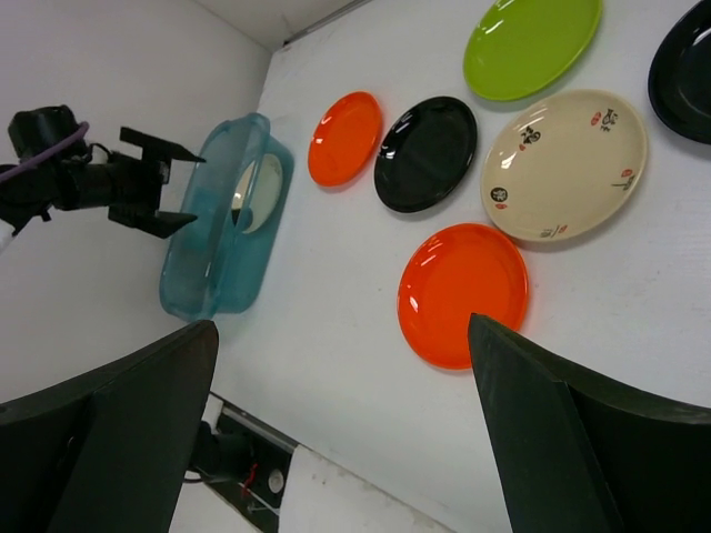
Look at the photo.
which way to nudge the arm for the black plate located at (426, 156), left or right right
In order to align with the orange plate located at (468, 269), should the arm translate left or right? right
How far is the fingertip position from the cream plate located at (563, 166)? (Unit: meters) Digits only. 0.35
Along the gripper's forward direction, how far do the fingertips have left to the black plate located at (426, 156)? (Unit: meters) Digits only. 0.37
distance camera the orange plate located at (468, 269)
(Unit: meters) Digits only. 0.45
